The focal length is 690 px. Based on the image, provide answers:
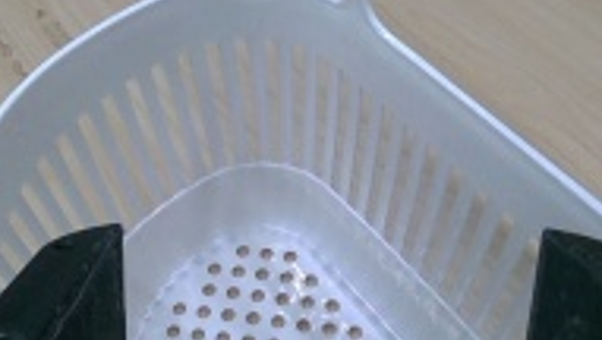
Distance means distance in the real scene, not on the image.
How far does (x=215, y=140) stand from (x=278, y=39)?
43 millimetres

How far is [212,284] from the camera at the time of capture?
0.762 feet

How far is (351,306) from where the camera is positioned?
22.7 cm

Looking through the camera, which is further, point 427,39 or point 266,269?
point 427,39

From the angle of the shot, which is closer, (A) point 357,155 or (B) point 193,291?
(A) point 357,155

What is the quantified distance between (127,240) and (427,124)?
0.334 ft

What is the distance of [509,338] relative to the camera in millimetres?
178

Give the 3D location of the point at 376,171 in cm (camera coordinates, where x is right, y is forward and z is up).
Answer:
(2.1, 19.3, -0.1)

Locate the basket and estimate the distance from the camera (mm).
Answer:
[67,158], 172 mm

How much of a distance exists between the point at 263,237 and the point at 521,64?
0.139 metres

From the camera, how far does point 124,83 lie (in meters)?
0.178

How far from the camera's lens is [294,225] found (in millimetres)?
240

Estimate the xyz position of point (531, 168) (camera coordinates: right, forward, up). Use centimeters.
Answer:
(4.6, 14.0, 0.0)

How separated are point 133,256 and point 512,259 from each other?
117mm

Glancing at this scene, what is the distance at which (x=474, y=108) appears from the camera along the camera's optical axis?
146 mm

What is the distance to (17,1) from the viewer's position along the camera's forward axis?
1.080ft

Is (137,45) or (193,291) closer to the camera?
(137,45)

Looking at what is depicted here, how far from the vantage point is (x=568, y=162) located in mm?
268
